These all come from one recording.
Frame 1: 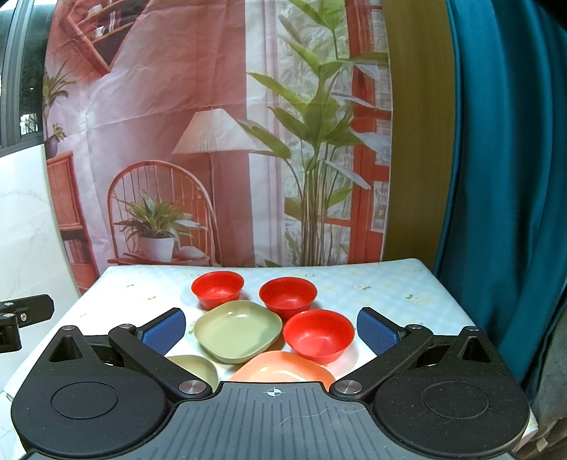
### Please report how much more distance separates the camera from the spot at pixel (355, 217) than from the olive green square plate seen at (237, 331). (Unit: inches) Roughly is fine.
about 9 inches

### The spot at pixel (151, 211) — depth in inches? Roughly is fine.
about 31 inches

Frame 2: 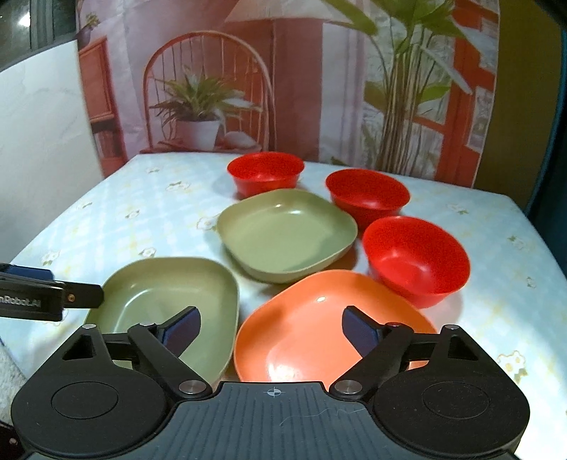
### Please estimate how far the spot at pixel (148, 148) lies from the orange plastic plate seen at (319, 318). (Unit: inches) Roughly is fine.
about 31 inches

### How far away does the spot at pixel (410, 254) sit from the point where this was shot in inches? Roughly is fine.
about 11 inches

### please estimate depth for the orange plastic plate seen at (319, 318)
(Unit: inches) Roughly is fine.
about 9 inches

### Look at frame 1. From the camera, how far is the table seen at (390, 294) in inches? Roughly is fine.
about 23 inches

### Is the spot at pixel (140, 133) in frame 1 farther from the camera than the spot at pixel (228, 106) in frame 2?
yes

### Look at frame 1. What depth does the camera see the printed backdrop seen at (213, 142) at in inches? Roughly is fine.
about 27 inches

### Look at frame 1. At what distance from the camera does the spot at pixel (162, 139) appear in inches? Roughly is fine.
about 27 inches

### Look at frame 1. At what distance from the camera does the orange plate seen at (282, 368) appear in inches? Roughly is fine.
about 15 inches

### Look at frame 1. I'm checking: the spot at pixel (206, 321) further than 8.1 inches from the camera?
yes

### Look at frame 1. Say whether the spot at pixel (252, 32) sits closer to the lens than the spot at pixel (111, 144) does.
yes

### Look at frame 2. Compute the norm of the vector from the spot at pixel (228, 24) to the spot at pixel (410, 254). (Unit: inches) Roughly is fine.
about 24 inches

